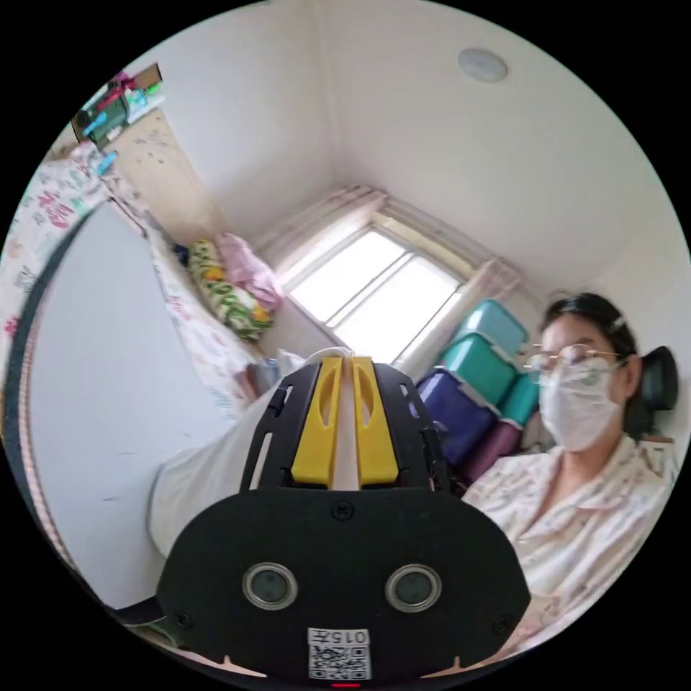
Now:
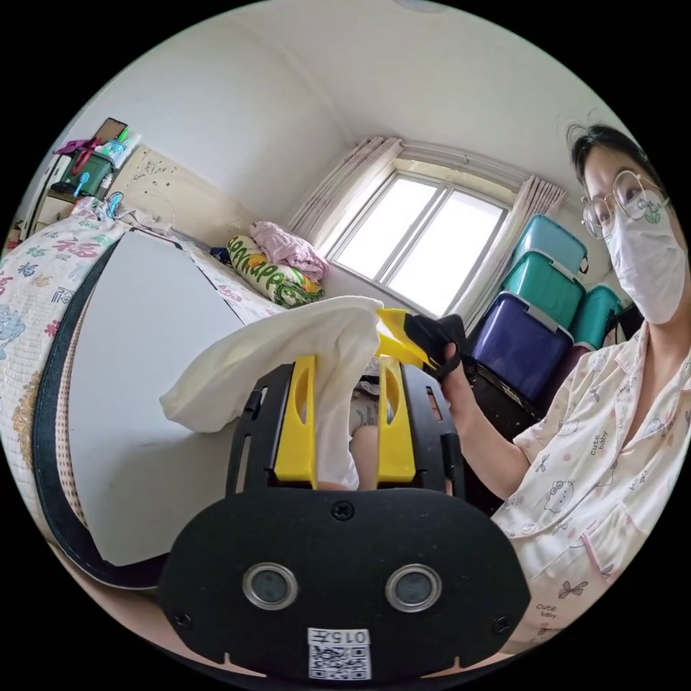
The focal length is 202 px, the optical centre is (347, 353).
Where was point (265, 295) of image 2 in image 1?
[213, 314]
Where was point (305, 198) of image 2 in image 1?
[281, 226]
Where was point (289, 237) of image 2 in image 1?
[253, 260]
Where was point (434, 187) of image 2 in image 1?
[402, 247]
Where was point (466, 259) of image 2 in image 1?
[414, 319]
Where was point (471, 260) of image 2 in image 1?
[417, 321]
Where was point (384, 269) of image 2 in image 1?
[335, 315]
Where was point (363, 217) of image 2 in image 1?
[328, 259]
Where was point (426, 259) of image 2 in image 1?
[376, 313]
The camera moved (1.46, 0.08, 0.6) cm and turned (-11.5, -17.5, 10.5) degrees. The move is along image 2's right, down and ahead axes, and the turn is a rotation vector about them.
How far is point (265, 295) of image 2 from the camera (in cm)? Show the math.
In image 1: (213, 314)
Lens distortion: too large to triangulate
Estimated depth ~ 194.3 cm
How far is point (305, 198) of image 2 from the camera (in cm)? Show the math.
In image 1: (281, 226)
Lens distortion: too large to triangulate
Estimated depth ~ 286.3 cm
